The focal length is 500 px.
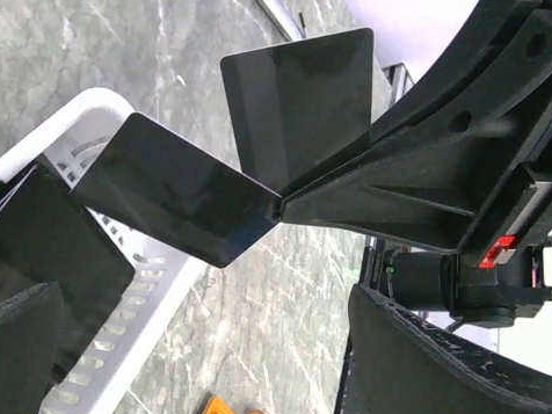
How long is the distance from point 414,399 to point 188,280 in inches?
6.76

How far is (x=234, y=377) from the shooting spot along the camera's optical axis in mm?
338

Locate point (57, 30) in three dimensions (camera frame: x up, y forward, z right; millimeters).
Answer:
(92, 255, -114)

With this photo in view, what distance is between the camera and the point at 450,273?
0.501 meters

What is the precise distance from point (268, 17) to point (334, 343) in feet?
0.950

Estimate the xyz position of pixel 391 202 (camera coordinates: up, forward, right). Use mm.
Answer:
(2, 223, 49)

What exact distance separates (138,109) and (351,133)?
0.482 ft

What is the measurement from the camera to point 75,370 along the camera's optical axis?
0.222 meters

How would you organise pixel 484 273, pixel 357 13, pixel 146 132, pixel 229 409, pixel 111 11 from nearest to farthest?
pixel 146 132 → pixel 111 11 → pixel 229 409 → pixel 484 273 → pixel 357 13

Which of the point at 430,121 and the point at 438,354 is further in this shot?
the point at 430,121

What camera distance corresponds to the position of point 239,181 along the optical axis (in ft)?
0.680

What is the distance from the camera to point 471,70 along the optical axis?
19.8 cm

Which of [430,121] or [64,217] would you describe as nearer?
[430,121]

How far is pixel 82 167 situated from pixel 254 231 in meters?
0.100

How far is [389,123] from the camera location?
21.2 centimetres

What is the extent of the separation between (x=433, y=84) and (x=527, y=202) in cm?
5.8

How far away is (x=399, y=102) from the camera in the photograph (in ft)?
0.706

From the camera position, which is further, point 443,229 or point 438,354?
point 443,229

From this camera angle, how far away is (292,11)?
463 mm

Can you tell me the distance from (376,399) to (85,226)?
17.6cm

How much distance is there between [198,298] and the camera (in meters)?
0.319

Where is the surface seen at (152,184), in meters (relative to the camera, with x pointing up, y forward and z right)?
(0.009, 0.200, -0.050)

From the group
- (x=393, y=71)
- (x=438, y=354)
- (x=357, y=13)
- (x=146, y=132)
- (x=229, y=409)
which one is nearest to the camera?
(x=438, y=354)
